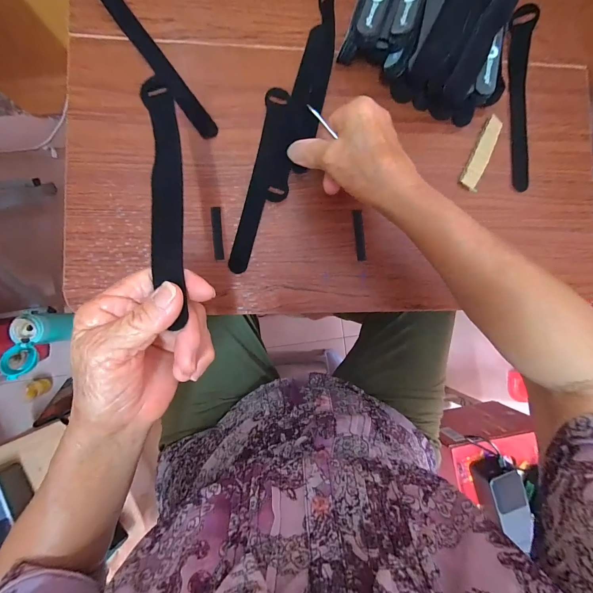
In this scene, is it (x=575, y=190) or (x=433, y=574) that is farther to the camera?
(x=575, y=190)

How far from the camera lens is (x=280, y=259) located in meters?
0.32

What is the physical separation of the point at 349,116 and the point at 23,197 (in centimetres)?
78.5

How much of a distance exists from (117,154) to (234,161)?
0.12 metres

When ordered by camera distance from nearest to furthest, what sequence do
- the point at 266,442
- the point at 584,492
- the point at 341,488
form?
the point at 584,492 < the point at 341,488 < the point at 266,442

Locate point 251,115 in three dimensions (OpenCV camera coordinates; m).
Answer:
(-0.047, -0.192, 0.319)

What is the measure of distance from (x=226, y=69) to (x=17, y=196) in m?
0.63

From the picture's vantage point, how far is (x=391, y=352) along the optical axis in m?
0.46

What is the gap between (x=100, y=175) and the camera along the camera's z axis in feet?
0.98

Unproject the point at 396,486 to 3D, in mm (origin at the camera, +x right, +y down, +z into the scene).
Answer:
(78, 147, 233)

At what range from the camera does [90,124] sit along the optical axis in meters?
0.30

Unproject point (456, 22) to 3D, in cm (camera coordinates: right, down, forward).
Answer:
(16.0, -27.4, 30.1)

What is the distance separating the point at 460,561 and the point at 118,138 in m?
0.45

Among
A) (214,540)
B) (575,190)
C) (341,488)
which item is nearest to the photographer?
(214,540)

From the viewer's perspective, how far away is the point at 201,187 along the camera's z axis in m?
0.31

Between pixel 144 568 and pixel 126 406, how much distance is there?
0.12m

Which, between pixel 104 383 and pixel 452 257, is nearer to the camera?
pixel 104 383

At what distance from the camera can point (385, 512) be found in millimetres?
211

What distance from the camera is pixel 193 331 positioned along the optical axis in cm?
19.7

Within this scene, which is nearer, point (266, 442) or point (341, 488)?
point (341, 488)

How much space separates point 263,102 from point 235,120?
0.118 ft

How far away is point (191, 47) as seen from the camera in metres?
0.32

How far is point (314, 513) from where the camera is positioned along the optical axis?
0.719 ft
